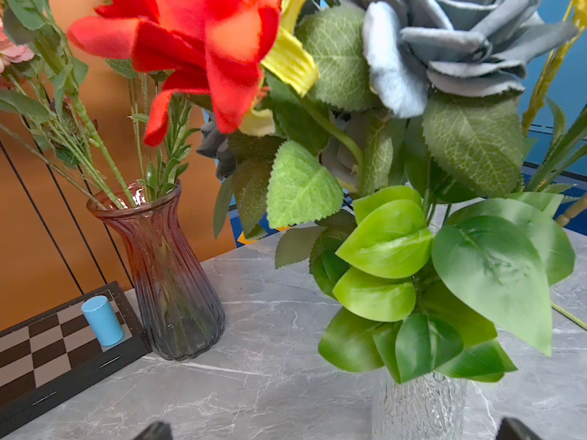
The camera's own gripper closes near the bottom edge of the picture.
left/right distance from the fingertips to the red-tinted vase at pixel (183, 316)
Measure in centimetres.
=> 20.0 centimeters left to line up with the red-tinted vase.
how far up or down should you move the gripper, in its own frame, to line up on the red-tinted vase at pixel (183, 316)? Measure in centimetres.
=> The up/down move of the end effector in its own frame that lines it up with the red-tinted vase at pixel (183, 316) is 18.8 centimeters down.
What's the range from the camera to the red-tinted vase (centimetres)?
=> Estimated at 44.2 centimeters.
